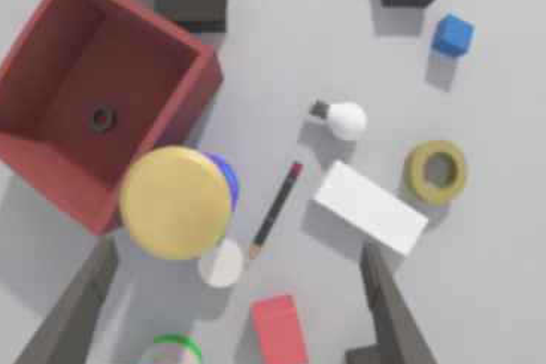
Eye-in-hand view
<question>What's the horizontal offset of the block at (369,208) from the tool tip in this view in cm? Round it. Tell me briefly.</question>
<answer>Around 8 cm right.</answer>
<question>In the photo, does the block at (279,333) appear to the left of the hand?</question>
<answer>no</answer>
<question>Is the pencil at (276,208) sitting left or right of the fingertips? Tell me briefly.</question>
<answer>Confirmed: right.</answer>
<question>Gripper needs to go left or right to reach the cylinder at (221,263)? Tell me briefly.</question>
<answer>Left, judging by the image.</answer>
